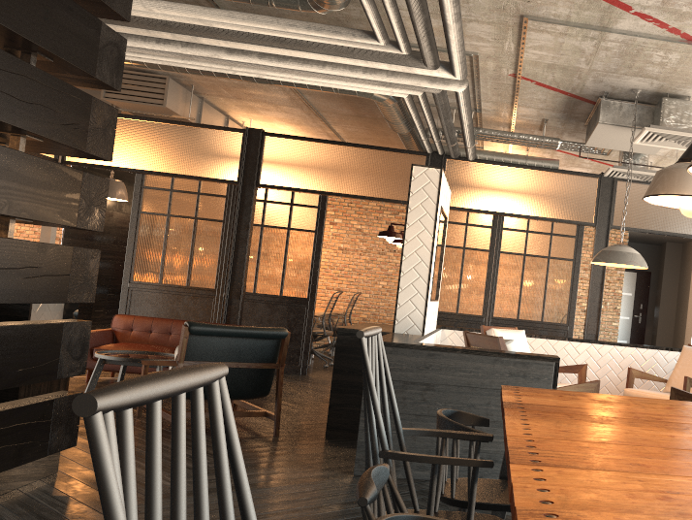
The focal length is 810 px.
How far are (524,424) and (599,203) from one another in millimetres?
7145

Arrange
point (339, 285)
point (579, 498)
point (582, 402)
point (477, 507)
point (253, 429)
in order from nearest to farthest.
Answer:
point (579, 498)
point (477, 507)
point (582, 402)
point (253, 429)
point (339, 285)

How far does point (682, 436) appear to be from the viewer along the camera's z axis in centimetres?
226

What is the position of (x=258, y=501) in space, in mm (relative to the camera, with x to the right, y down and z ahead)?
(-419, 1237, 4453)

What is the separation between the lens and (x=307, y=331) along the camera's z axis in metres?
10.5

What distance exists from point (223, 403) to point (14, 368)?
3.47 meters

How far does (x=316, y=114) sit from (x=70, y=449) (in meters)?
5.54

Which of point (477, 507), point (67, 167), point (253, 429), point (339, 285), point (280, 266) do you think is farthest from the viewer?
point (339, 285)

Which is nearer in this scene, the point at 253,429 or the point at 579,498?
the point at 579,498

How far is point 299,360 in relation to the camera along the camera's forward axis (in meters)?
10.5

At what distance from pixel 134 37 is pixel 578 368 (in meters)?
4.42

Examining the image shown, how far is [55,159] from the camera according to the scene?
32.5 ft

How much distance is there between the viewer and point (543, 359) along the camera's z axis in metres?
4.94

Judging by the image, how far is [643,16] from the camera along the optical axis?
16.5ft

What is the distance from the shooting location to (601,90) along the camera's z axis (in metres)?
6.90

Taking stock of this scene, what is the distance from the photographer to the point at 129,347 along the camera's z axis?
8.57 m

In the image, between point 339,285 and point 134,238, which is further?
point 339,285

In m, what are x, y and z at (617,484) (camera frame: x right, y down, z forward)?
(0.54, 0.46, 1.58)

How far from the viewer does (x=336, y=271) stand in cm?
1432

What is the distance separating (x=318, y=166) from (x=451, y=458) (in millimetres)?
7583

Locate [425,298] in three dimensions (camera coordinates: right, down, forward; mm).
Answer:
(592, 289, 6254)

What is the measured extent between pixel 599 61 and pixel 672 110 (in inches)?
37.1
